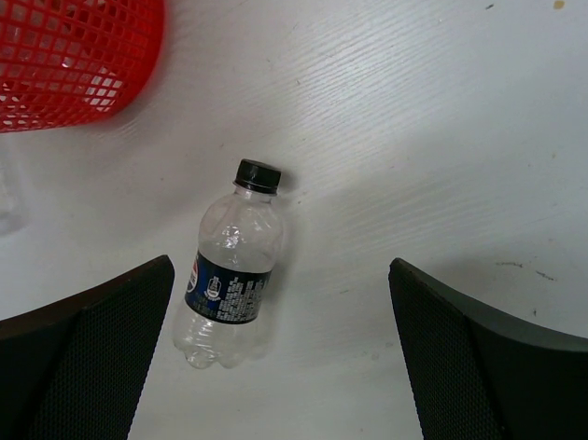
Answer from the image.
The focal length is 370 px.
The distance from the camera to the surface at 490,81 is 22.3 cm.
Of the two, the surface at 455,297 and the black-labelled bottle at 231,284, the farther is the black-labelled bottle at 231,284.
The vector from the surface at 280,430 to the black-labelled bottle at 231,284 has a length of 16.4 cm.
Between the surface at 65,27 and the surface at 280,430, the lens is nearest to the surface at 65,27.
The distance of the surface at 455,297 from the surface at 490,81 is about 18.1 cm.
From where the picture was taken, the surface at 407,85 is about 23.9 cm away.
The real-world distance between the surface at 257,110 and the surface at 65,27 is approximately 12.6 cm.
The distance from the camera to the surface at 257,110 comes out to 27.6 cm.
